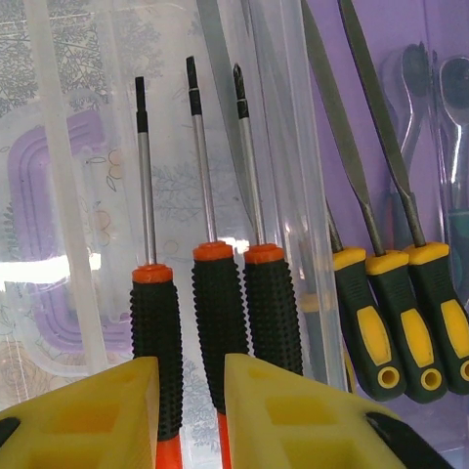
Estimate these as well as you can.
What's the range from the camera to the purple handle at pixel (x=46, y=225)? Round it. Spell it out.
Eight inches
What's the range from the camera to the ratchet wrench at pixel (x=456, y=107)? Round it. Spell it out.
Eight inches
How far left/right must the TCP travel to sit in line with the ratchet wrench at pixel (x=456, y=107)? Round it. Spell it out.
Right: six inches
